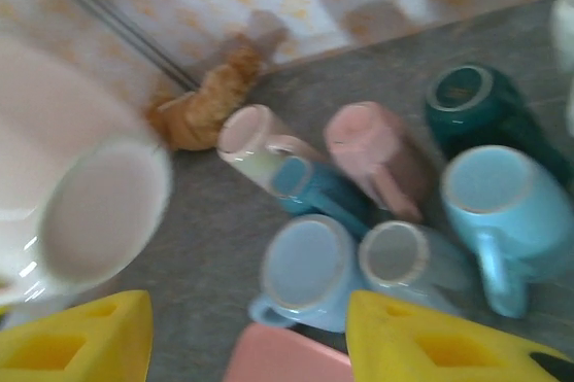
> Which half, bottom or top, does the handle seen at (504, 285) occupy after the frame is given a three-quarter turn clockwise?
Top.
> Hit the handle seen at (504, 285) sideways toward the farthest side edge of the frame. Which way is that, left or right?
Left.
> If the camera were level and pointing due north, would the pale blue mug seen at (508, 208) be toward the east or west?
East.
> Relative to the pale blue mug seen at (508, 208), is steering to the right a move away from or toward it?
Toward.
